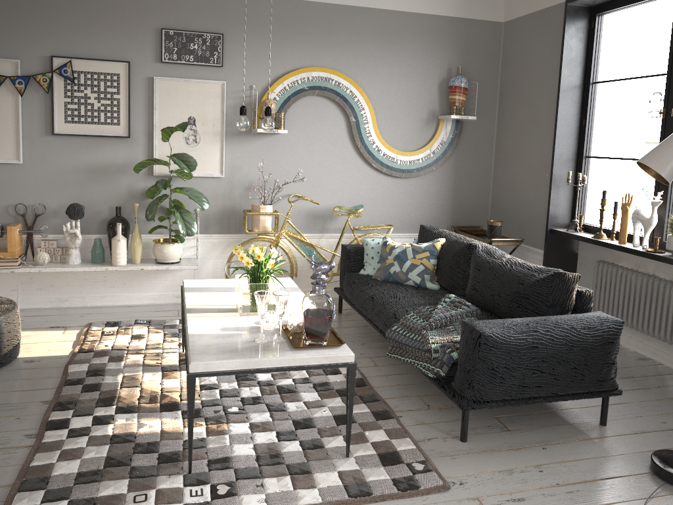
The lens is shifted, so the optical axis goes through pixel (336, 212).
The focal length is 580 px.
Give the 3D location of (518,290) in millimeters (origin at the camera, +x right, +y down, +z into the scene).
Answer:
(1026, 440, 3272)

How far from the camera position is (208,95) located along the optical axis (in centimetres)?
485

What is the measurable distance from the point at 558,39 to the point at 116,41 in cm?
356

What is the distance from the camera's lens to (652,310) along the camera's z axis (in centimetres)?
402

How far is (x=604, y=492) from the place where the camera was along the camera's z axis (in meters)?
2.48

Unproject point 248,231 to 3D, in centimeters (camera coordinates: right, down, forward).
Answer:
(-76, 16, 498)

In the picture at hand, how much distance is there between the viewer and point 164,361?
3654 mm

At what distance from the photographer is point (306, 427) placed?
9.50 feet

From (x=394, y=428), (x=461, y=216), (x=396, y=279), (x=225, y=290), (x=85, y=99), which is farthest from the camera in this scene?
(x=461, y=216)

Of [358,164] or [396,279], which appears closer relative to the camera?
[396,279]

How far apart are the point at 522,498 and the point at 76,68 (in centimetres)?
423

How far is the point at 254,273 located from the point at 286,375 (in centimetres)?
80

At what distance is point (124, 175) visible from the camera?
477 cm

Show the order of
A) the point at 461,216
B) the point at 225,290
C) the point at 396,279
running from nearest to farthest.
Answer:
the point at 225,290 < the point at 396,279 < the point at 461,216

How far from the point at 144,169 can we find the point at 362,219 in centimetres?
196

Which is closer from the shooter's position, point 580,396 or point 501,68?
point 580,396

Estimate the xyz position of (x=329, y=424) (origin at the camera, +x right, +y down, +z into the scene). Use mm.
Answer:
(-35, 1071, 2944)

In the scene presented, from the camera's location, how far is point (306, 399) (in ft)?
10.6

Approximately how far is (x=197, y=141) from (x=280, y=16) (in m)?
1.27

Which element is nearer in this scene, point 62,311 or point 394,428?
point 394,428

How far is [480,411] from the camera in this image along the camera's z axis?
10.5 feet

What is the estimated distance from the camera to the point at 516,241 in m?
4.98

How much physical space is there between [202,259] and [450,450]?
2.93 m
